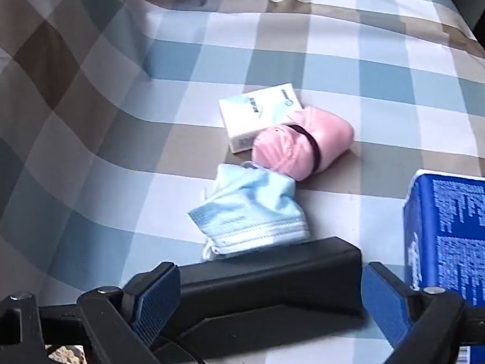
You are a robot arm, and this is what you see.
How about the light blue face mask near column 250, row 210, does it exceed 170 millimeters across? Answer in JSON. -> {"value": false}
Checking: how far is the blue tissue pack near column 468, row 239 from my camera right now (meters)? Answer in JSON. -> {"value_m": 0.247}
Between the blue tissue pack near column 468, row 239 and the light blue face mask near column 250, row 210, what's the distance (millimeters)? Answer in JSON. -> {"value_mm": 153}
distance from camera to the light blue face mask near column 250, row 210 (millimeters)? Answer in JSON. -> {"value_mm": 279}
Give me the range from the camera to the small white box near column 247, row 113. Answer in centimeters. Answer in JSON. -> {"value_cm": 35.3}
